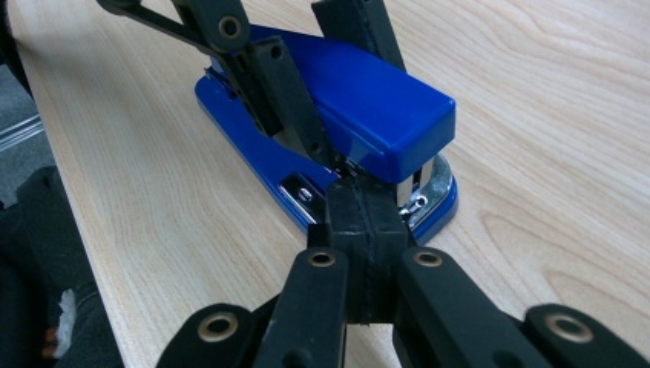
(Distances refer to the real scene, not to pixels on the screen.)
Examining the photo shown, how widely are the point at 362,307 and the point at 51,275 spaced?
22.8 cm

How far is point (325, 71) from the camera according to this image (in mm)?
94

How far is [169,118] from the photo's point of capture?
17.4 cm

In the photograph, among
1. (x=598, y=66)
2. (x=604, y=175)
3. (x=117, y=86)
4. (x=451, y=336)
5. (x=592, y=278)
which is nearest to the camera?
(x=451, y=336)

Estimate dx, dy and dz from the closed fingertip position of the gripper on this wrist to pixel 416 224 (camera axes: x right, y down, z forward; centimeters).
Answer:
(2.3, 0.8, 0.4)

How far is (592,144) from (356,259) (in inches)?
5.39

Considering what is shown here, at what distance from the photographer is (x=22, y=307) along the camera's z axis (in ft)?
0.61

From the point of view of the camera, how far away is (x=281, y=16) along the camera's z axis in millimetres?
216

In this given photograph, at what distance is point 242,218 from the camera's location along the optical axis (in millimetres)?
138

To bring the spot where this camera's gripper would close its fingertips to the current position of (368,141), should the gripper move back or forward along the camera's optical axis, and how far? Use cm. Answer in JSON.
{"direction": "back", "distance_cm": 3.5}

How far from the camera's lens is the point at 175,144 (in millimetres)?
163

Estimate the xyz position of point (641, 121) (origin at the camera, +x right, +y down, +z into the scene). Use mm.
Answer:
(139, -27, 146)

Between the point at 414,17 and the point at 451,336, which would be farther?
the point at 414,17

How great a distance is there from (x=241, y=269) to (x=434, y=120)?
8.9 cm

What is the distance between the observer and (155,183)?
0.15m

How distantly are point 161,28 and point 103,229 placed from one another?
104 mm

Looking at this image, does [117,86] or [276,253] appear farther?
[117,86]

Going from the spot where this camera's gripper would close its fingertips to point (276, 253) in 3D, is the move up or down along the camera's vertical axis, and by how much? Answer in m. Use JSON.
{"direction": "down", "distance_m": 0.020}

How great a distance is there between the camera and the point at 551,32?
18.3 centimetres

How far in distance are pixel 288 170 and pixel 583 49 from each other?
0.17 m

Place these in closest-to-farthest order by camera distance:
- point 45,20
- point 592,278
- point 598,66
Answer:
point 592,278 < point 598,66 < point 45,20

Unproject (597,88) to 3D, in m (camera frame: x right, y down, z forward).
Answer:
(0.131, -0.046, 0.158)

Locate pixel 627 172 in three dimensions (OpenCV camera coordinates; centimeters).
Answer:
(12.2, -0.4, 13.3)

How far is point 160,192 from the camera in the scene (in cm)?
14.9

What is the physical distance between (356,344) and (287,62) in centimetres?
8.7

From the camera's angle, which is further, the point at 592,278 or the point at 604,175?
the point at 604,175

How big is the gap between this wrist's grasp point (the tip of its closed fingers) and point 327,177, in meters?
0.02
